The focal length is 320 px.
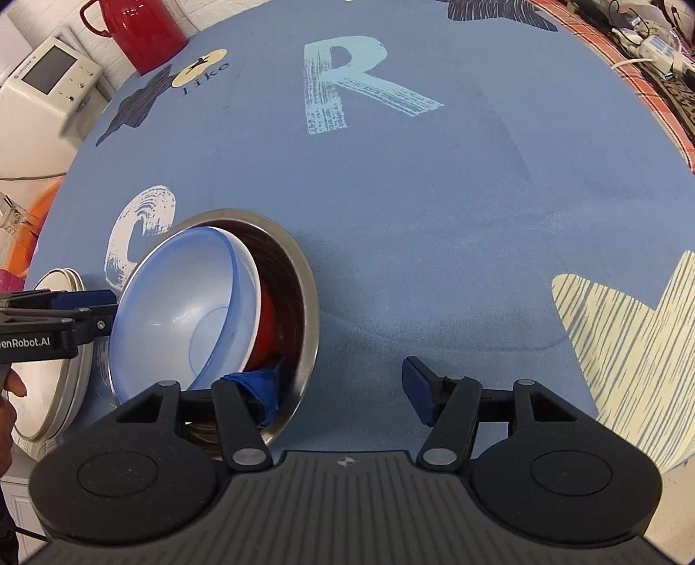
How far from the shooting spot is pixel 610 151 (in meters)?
0.179

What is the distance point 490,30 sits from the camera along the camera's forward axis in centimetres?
27.2

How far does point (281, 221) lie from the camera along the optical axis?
0.719ft

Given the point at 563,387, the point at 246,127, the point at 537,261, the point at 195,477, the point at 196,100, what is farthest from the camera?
the point at 196,100

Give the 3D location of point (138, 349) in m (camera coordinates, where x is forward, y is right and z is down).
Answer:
(0.142, -0.109, 0.035)

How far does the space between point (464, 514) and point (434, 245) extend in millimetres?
161

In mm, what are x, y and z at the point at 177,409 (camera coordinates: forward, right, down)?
(70, -43, 32)

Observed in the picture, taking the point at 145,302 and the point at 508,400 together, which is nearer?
the point at 508,400

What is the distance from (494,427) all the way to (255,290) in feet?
0.401

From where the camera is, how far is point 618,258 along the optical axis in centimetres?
15.2

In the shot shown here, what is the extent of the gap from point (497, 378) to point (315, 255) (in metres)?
0.129

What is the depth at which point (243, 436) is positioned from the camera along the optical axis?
63 mm

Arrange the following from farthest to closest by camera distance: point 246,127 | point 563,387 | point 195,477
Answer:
point 246,127, point 563,387, point 195,477

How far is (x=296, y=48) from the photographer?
0.335m

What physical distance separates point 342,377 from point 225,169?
0.205 m

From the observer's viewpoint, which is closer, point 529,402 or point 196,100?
point 529,402

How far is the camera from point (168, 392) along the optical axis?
0.252 ft

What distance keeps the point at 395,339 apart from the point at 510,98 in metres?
0.227

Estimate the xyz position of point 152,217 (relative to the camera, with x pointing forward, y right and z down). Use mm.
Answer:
(265, -185, -62)

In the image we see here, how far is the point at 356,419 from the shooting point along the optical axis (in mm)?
159

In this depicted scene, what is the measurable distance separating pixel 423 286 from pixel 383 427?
7.9 cm

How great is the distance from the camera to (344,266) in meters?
0.194

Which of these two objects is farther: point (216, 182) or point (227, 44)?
point (227, 44)
